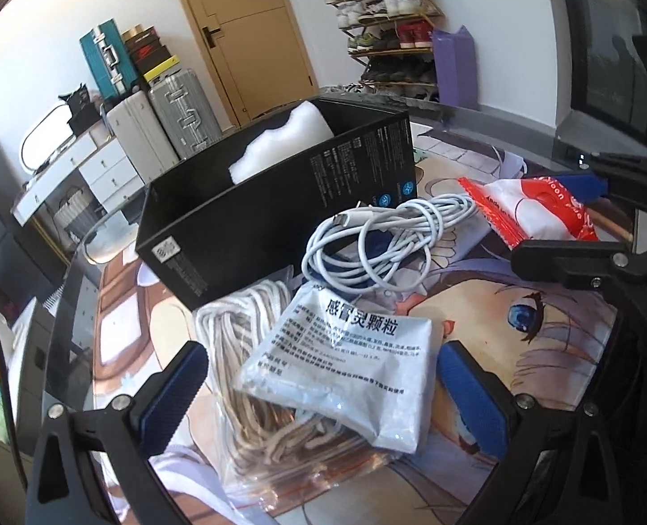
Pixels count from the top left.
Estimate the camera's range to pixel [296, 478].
9.1cm or so.
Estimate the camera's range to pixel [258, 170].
21.1cm or so.
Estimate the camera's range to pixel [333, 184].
15.4cm or so.
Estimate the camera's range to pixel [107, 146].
126.0cm or so.
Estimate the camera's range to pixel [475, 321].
12.4cm or so.
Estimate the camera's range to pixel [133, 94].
118.9cm or so.
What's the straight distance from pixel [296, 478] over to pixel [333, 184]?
That's roughly 15.3cm.
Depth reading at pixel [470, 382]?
It's 8.0cm away.
